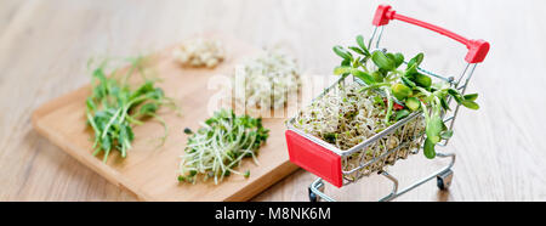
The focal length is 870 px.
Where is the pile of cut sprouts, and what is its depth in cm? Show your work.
Location: (357, 126)
Opposite edges: (307, 107), (413, 148)
Size in the image = √((413 - 307)² + (148 - 107)²) = 114 px
Physical size ≈ 7.7 cm
Depth = focal length × physical size / size in the image = 870 × 7.7 / 114 = 58.8 cm
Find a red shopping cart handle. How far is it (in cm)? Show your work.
Location: (470, 44)
Opposite edges: (376, 10), (487, 52)
Size in the image = √((487 - 376)² + (52 - 10)²) = 119 px
Physical size ≈ 7.8 cm
Depth = focal length × physical size / size in the image = 870 × 7.8 / 119 = 57.0 cm
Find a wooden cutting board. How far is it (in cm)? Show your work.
Location: (164, 159)
Opposite edges: (35, 128), (285, 142)
Size in the image = √((285 - 35)² + (142 - 128)²) = 250 px
Physical size ≈ 21.9 cm
Depth = focal length × physical size / size in the image = 870 × 21.9 / 250 = 76.2 cm
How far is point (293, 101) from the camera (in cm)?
79.7
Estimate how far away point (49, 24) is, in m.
1.021
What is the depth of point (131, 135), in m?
0.762
